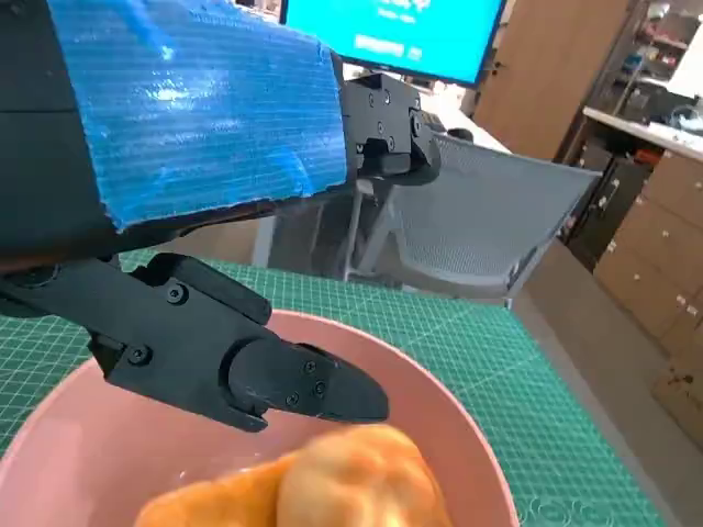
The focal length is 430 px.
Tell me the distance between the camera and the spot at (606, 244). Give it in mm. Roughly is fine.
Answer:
That's 2511 mm.
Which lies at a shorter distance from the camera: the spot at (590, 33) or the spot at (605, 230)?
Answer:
That would be the spot at (605, 230).
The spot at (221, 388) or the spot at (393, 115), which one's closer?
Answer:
It's the spot at (221, 388).
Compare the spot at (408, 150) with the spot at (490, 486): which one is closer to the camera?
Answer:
The spot at (408, 150) is closer.
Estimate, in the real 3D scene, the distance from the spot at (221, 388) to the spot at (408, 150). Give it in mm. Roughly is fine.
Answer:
Somewhere around 92 mm.
